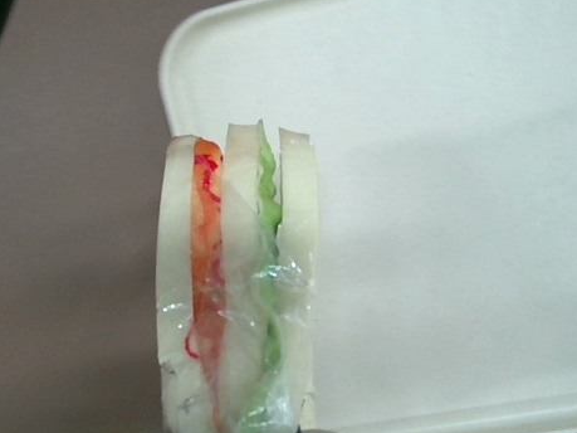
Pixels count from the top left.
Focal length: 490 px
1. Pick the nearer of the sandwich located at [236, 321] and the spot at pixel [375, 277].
The sandwich located at [236, 321].
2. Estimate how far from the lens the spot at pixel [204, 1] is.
Approximately 26.3 centimeters.
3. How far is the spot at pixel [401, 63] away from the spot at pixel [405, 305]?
Approximately 13.1 centimeters.
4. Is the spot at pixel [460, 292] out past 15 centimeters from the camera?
Yes.
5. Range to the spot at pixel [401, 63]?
Approximately 25.7 centimeters.
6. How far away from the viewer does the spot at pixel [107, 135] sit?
Approximately 28.0 centimeters.
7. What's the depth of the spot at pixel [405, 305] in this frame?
Approximately 27.7 centimeters.
